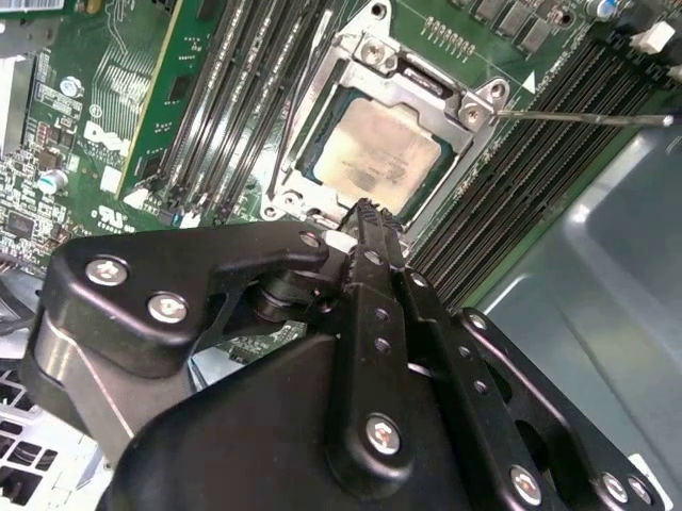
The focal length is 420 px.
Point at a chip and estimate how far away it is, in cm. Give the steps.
Location: (377, 157)
Opposite edges: (347, 198), (410, 108)
Span in the image = √((410 - 347)² + (198 - 108)²) = 110 px
Actual span ≈ 4.5 cm
Distance from the camera = focal length · actual span / span in the image = 420 · 4.5 / 110 = 17.2 cm
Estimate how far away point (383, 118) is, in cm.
16.6
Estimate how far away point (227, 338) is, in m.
0.10
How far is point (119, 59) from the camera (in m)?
0.16
